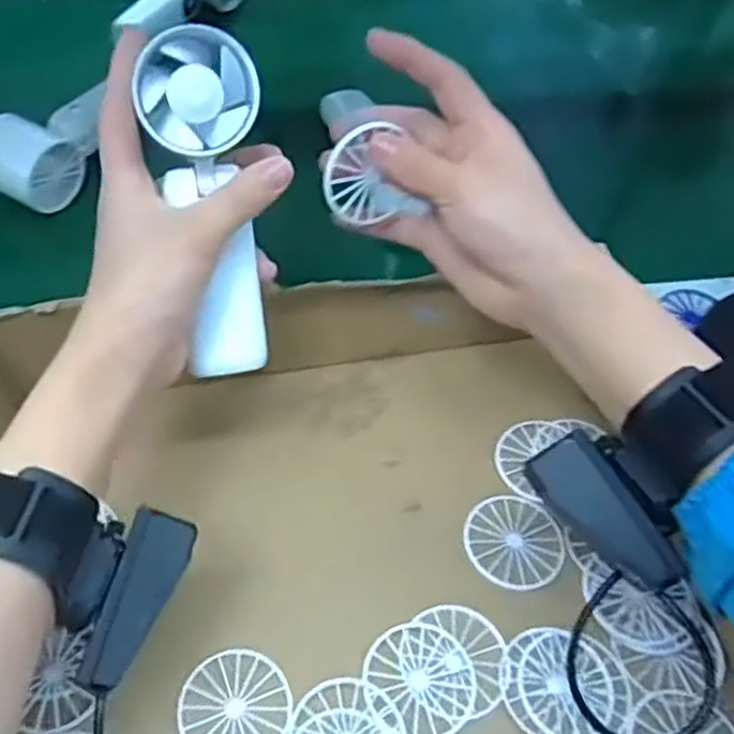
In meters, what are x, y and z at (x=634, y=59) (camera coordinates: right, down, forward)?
(0.313, -0.364, 0.929)

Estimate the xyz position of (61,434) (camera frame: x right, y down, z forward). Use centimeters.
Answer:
(-11.7, 2.5, 29.1)

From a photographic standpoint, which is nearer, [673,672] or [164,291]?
[164,291]

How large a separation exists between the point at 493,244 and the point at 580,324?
0.166 ft

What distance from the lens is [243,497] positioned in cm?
41.7

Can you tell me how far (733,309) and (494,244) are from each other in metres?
0.24

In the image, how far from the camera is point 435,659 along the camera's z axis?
37.3cm

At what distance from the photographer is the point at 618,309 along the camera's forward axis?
338 mm

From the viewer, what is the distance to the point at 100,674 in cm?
28.8

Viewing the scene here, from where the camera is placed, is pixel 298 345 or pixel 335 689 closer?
pixel 335 689

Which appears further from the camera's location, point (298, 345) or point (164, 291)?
point (298, 345)

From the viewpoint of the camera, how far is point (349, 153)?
37.3 cm

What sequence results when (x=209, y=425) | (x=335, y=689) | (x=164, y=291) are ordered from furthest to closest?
1. (x=209, y=425)
2. (x=335, y=689)
3. (x=164, y=291)

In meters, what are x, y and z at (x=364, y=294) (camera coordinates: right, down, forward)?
(-0.002, -0.041, 0.436)

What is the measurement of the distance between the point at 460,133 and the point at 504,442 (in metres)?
0.18

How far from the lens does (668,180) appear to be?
3.707 feet

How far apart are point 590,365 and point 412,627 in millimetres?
150

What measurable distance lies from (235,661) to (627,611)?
191 millimetres

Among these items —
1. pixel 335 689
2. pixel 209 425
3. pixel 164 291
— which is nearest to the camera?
pixel 164 291

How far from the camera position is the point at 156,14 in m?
0.65

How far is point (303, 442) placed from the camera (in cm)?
44.0

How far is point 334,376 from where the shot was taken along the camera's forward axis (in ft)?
1.54

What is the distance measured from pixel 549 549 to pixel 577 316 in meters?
0.14
